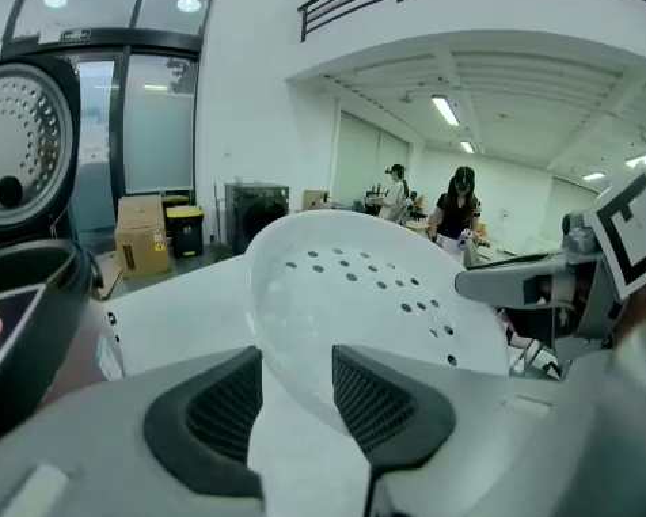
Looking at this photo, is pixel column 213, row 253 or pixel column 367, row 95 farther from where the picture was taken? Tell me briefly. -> Pixel column 367, row 95 is deeper.
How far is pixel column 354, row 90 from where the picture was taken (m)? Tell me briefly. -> Roughly 3.0 metres from the viewpoint.
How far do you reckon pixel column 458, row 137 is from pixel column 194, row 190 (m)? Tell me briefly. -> Best guess: 6.1 metres.
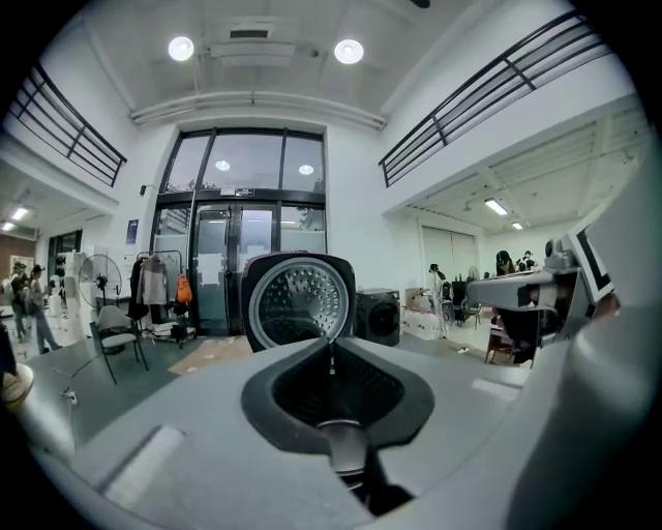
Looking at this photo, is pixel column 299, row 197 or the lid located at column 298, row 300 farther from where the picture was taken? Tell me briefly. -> Pixel column 299, row 197 is deeper.
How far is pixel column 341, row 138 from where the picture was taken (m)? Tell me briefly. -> Roughly 3.0 metres from the viewpoint.
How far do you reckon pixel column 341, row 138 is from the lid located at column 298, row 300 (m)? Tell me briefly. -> Best guess: 3.9 metres.
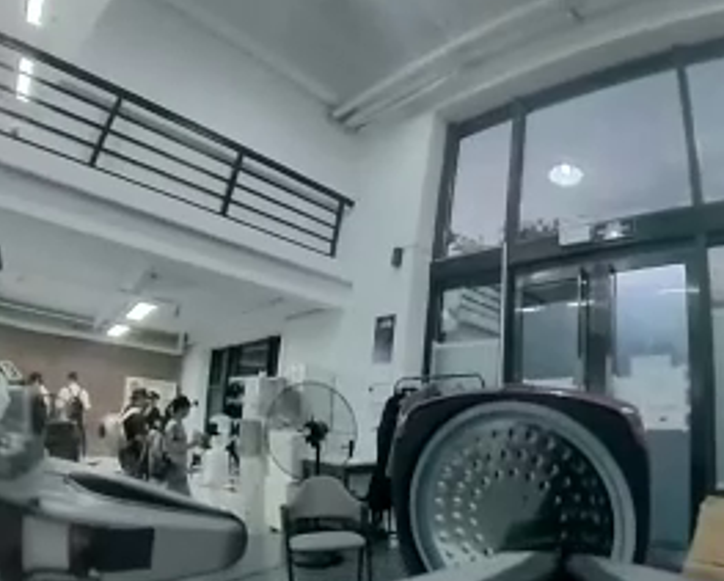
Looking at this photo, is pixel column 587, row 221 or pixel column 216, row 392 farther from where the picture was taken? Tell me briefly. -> Pixel column 216, row 392 is deeper.
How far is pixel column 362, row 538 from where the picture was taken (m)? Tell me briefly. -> Roughly 2.3 metres from the viewpoint.
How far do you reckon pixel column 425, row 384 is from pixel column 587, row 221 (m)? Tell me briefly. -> Best guess: 1.9 metres.
